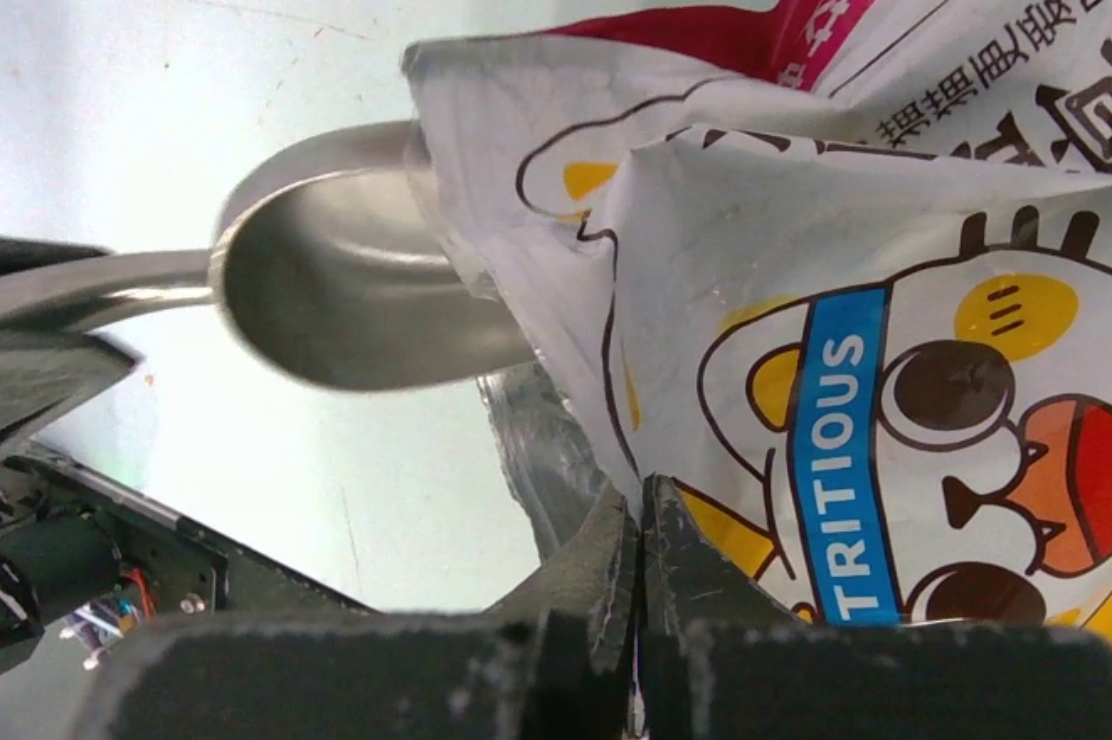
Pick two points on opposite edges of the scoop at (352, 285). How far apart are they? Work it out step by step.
Physical size ≈ 7.1 cm
Edges: (282, 150), (406, 388)
Size in pixels = √((406 − 282)² + (388 − 150)²) = 268 px
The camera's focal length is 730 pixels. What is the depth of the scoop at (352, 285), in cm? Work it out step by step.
Depth = focal length × physical size / size in pixels = 730 × 7.1 / 268 = 19.3 cm
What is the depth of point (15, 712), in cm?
59.7
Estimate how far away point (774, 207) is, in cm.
17.5
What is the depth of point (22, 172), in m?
0.423
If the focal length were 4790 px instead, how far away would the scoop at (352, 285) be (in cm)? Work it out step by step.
Depth = focal length × physical size / size in pixels = 4790 × 7.1 / 268 = 126.9 cm
